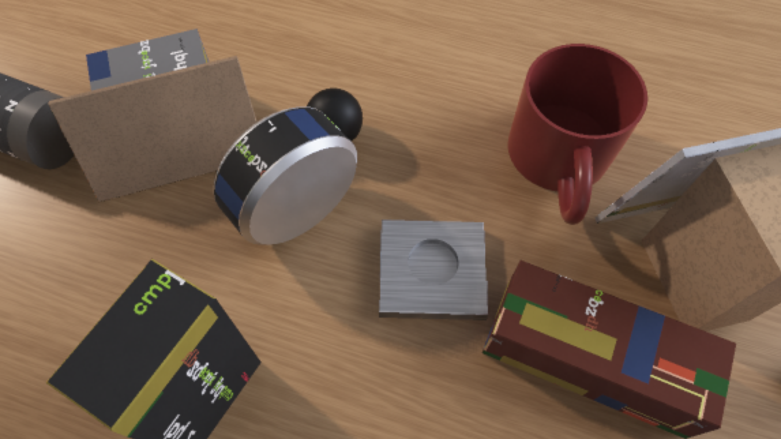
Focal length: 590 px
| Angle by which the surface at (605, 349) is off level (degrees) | 0 |
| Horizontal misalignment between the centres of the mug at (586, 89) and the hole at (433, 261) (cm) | 13.0 |
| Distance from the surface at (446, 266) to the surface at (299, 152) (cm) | 12.0 |
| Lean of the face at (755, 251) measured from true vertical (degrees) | 0 |
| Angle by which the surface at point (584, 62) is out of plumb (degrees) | 0 |
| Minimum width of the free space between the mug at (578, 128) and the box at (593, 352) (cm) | 3.9 |
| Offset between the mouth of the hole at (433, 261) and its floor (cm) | 0.6 |
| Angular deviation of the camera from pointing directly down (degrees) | 28 |
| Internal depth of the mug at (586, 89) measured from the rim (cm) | 5.7 |
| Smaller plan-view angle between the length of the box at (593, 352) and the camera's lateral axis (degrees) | 24 |
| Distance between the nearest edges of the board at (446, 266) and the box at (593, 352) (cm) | 0.4 |
